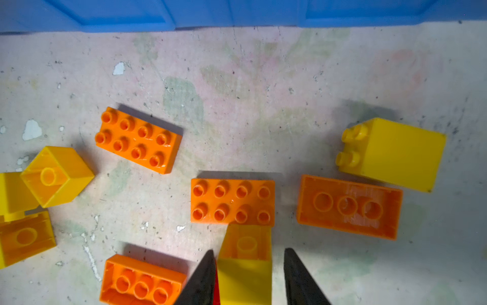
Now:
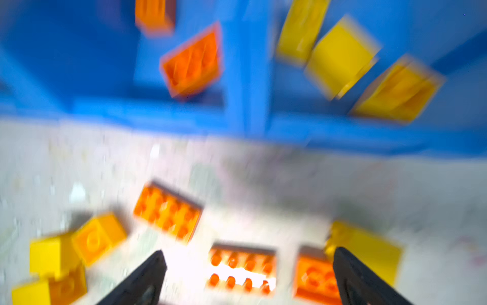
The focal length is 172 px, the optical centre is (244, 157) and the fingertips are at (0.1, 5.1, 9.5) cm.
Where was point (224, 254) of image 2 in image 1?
[209, 182]
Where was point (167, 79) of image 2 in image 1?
out of view
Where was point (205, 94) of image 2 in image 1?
out of view
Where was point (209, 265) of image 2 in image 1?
[192, 197]
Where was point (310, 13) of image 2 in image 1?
out of view
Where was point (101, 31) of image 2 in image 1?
out of view
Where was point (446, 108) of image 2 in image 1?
out of view
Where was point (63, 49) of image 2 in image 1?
out of view
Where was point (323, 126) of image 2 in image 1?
out of view
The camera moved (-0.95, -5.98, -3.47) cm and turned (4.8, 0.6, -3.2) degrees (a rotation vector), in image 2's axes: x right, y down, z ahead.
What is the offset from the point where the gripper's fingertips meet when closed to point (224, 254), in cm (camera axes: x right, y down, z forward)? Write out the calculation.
In image 1: (209, 182)
Lens distortion: small, but non-square pixels can throw off triangulation
Depth ~ 16.5 cm
Right of the camera ~ -2.0 cm
Down from the camera ~ 8.7 cm
From the fingertips = (right, down, depth) - fingertips = (-2.0, 8.7, 16.5) - (0.1, 5.1, 9.5) = (-2.1, 3.6, 7.0) cm
Is that point where the fingertips would close? no
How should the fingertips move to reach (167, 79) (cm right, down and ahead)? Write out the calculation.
In image 1: out of view, so can't triangulate
Depth ~ 16.3 cm
Right of the camera ~ -7.4 cm
Down from the camera ~ -6.9 cm
From the fingertips = (right, down, depth) - fingertips = (-7.4, -6.9, 16.3) - (0.1, 5.1, 9.5) = (-7.5, -12.0, 6.8) cm
Is that point where the fingertips would close? no
